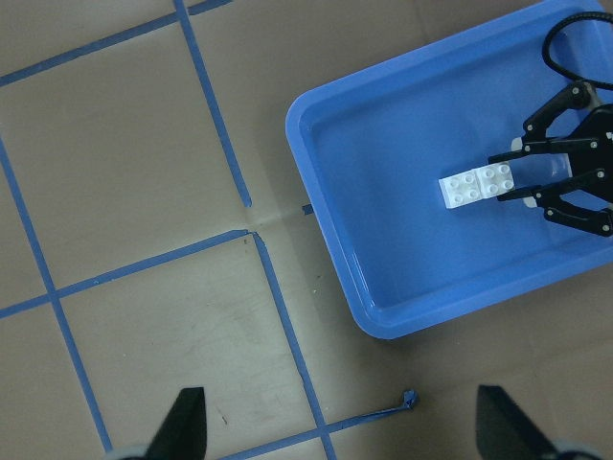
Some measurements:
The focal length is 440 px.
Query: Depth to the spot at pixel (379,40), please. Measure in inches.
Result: 18.5 inches.
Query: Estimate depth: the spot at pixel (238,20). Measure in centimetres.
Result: 47.4 centimetres.
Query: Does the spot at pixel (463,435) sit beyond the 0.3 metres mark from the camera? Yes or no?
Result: Yes.
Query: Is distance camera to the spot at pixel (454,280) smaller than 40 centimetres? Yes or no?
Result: No.
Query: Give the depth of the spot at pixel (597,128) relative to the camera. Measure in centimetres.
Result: 36.8 centimetres.
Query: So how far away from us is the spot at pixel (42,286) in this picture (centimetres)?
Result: 49.8 centimetres.
